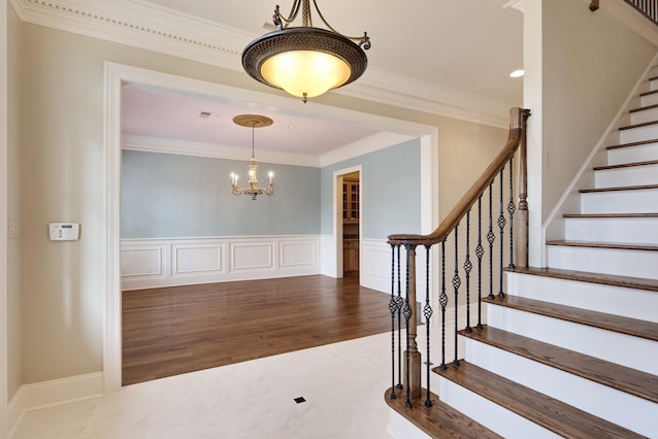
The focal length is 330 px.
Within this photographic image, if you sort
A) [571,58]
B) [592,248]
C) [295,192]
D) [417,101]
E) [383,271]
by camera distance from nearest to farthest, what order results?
[592,248] < [571,58] < [417,101] < [383,271] < [295,192]

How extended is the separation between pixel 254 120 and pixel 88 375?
3588 millimetres

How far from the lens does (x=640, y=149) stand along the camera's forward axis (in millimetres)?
2426

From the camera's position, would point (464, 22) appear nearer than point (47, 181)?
No

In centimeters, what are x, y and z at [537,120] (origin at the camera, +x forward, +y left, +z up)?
(223, -140, 67)

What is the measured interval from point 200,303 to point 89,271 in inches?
108

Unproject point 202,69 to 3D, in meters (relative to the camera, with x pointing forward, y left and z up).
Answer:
(2.71, 1.03, 1.23)

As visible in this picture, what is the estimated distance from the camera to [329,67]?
158 centimetres

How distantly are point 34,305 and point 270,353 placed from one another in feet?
5.83

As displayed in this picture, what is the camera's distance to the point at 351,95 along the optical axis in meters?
3.35

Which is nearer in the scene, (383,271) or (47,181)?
(47,181)

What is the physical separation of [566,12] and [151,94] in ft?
13.2

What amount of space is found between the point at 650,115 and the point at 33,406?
16.4ft

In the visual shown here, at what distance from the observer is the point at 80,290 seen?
2285 mm

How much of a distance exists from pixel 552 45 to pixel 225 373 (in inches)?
134

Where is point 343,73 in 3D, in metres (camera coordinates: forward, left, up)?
(1.65, -0.07, 0.73)

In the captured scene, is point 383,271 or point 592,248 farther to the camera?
point 383,271

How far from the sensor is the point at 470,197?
197 cm

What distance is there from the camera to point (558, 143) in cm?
231

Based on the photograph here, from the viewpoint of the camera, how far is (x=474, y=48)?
304 cm

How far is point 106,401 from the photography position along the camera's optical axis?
2.26 m

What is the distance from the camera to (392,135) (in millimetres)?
5471

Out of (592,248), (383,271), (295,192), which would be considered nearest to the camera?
(592,248)
